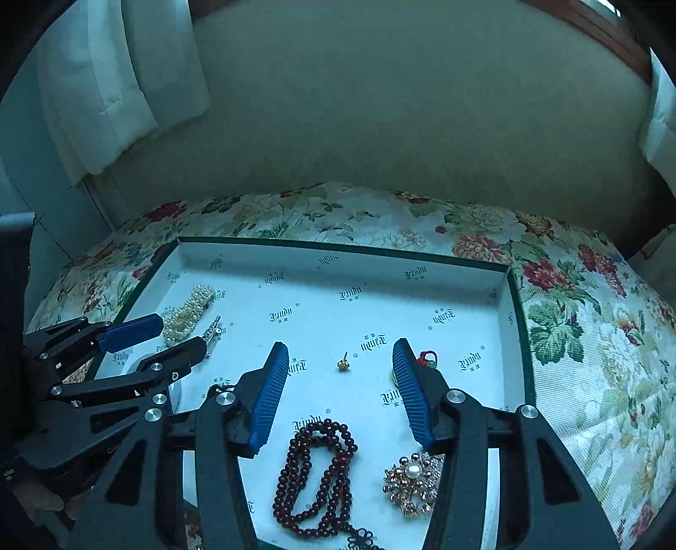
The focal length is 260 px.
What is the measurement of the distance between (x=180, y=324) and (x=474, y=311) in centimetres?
24.7

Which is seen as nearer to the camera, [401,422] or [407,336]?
[401,422]

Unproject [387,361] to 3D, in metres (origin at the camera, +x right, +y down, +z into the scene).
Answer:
(0.032, 0.053, 0.170)

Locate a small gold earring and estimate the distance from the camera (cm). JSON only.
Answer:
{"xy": [343, 363], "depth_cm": 16.9}

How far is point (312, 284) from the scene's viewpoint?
22.3cm

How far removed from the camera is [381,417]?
0.475ft

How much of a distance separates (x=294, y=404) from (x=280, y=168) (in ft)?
1.214

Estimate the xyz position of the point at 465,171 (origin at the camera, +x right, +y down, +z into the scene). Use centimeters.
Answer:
(19.8, -17.8, 35.1)

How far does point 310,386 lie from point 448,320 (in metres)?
0.112

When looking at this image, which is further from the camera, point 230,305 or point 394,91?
point 394,91

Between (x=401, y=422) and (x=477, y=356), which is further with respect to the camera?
(x=477, y=356)

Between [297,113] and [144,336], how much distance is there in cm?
35.9

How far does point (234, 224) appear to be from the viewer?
0.333 metres

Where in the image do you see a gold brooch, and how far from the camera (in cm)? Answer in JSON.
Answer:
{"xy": [412, 482], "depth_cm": 10.7}

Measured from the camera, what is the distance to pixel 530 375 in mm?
117

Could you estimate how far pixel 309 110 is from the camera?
0.326 metres

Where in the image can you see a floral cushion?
[570,321]

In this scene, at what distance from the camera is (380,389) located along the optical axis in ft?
0.517

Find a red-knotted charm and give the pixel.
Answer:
(427, 360)

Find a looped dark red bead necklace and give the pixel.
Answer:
[317,478]

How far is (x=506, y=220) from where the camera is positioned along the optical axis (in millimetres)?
296

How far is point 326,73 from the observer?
0.919ft
